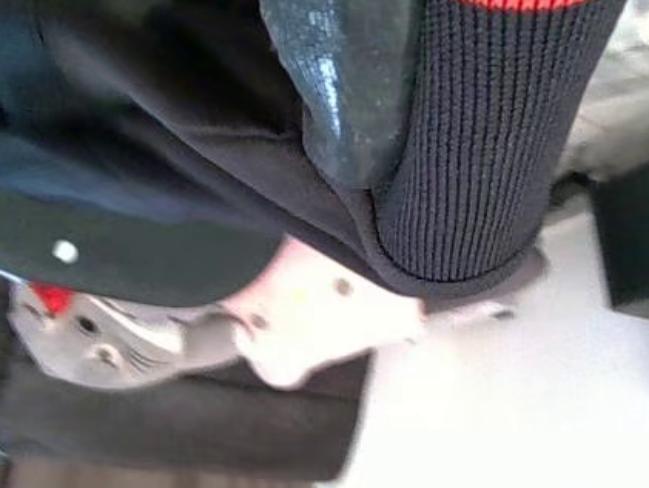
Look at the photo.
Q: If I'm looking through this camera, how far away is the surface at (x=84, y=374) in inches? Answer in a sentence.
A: The surface at (x=84, y=374) lies at roughly 46.4 inches from the camera.
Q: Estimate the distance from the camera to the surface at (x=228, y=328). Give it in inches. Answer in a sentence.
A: The distance between the lens and the surface at (x=228, y=328) is 47.5 inches.
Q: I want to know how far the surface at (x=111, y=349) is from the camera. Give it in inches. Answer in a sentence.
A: In this image, the depth of the surface at (x=111, y=349) is roughly 45.6 inches.
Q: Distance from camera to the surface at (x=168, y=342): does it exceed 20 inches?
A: yes
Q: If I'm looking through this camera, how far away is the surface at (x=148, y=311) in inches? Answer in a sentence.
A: The distance between the lens and the surface at (x=148, y=311) is 44.3 inches.
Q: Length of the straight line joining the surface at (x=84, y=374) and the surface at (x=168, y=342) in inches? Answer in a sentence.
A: The distance separating the surface at (x=84, y=374) and the surface at (x=168, y=342) is roughly 6.6 inches.
